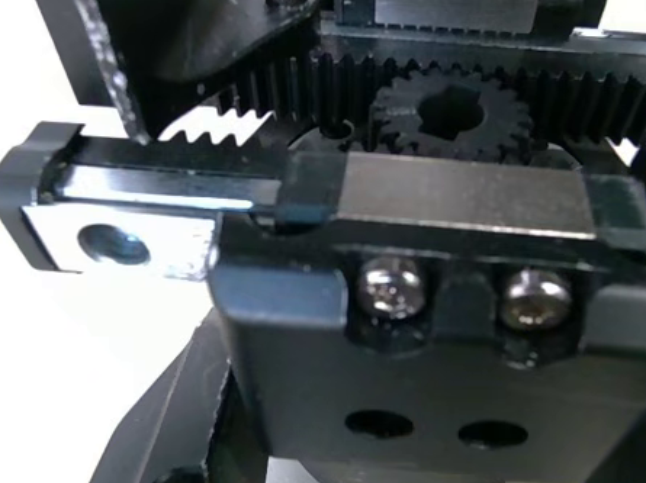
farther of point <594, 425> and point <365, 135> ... point <365, 135>
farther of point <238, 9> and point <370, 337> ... point <238, 9>
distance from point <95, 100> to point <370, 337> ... 3.7cm
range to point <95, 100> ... 6.1cm
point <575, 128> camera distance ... 6.7cm
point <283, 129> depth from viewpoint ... 6.9cm
